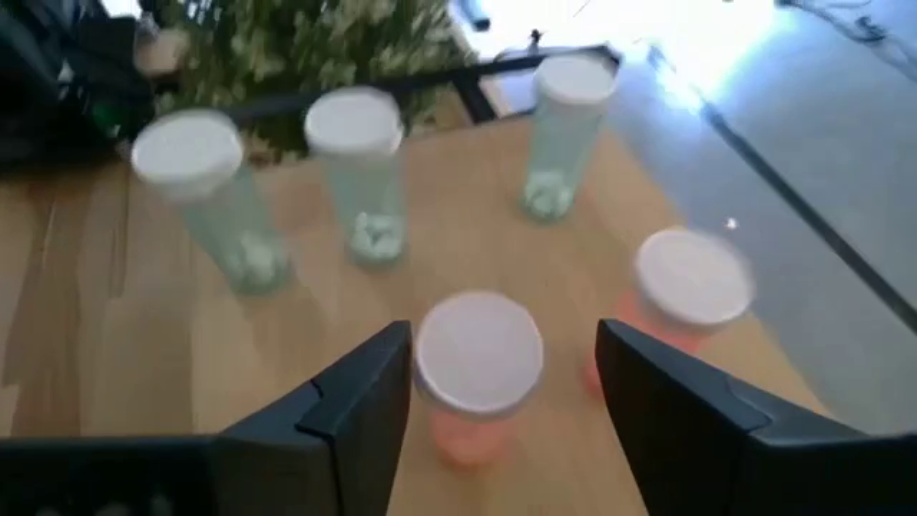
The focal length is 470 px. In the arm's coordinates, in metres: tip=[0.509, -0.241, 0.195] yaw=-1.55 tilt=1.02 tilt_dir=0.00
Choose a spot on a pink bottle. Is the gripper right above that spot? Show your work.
Pink bottle: at (479, 349)
Going straight down, the gripper lands at: (512, 338)
Offset right in the picture ~ -0.008 m
Offset up in the picture ~ -0.008 m
Picture right, in the arm's axes = (cos(yaw), sin(yaw)) = (cos(-1.55), sin(-1.55)) = (0.021, -1.000)
Picture up, in the arm's axes = (-sin(yaw), cos(yaw)) = (1.000, 0.021)
Move = offset right * picture right + offset up * picture up = -0.008 * (0.021, -1.000) + (-0.008) * (1.000, 0.021) = (-0.008, 0.008) m
New position = tip + move = (0.509, -0.241) + (-0.008, 0.008) = (0.501, -0.233) m
Length of the move = sqrt((-0.008)**2 + 0.008**2) = 0.011 m
Lined up (within 0.02 m)? 0.011 < 0.02, so yes
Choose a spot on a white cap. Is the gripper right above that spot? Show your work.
White cap: at (189, 149)
Going straight down, the gripper lands at: (512, 338)
Offset right in the picture ~ -0.086 m
Offset up in the picture ~ 0.048 m
Picture right, in the arm's axes = (cos(yaw), sin(yaw)) = (cos(-1.55), sin(-1.55)) = (0.021, -1.000)
Picture up, in the arm's axes = (-sin(yaw), cos(yaw)) = (1.000, 0.021)
Move = offset right * picture right + offset up * picture up = -0.086 * (0.021, -1.000) + 0.048 * (1.000, 0.021) = (0.046, 0.087) m
New position = tip + move = (0.509, -0.241) + (0.046, 0.087) = (0.555, -0.154) m
Length of the move = sqrt(0.046**2 + 0.087**2) = 0.098 m
Lined up (within 0.02 m)? 0.098 >= 0.02, so no
